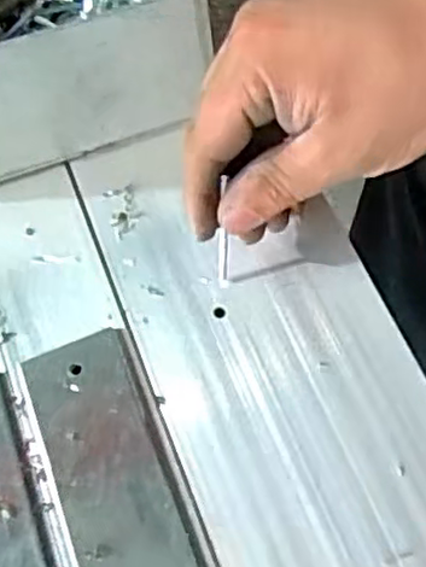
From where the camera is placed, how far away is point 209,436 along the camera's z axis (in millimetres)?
313

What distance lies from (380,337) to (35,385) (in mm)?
140

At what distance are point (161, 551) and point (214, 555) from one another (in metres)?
0.019

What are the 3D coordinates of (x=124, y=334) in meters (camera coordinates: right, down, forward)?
(-0.036, 0.020, 0.332)

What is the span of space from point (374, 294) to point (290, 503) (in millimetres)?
90

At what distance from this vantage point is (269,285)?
335mm

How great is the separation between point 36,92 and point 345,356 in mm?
167

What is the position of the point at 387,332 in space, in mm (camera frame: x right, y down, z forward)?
(71, 20, 323)

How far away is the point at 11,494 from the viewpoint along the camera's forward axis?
0.308 meters

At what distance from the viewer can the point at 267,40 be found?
0.861 ft

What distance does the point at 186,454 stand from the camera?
31.1 cm

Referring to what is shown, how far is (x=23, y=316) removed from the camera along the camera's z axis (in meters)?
0.339

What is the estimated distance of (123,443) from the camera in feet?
1.021

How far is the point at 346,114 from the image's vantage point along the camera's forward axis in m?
0.263

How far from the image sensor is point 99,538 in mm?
297

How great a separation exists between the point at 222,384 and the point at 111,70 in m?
0.138

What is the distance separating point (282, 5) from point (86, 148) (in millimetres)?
134

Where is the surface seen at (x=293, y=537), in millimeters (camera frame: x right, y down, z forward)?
(30, 91, 295)
